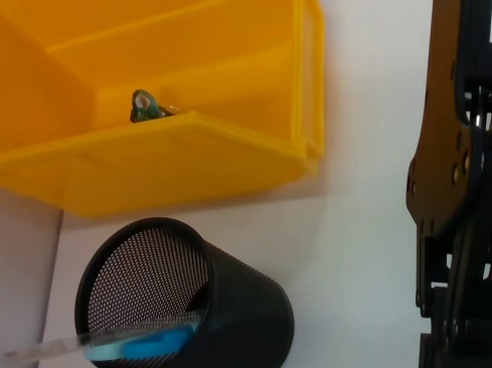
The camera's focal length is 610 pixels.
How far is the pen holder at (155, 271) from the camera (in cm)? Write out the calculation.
Physical size ≈ 12.6 cm
Edge pixels: (79, 289), (292, 318)
Apparent size = sqrt((292 - 79)^2 + (318 - 289)^2) = 215 px
Distance from the camera = focal length * physical size / apparent size = 610 * 12.6 / 215 = 35.7 cm
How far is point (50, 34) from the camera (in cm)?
44.2
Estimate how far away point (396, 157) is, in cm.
39.9
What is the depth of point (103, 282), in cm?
33.6
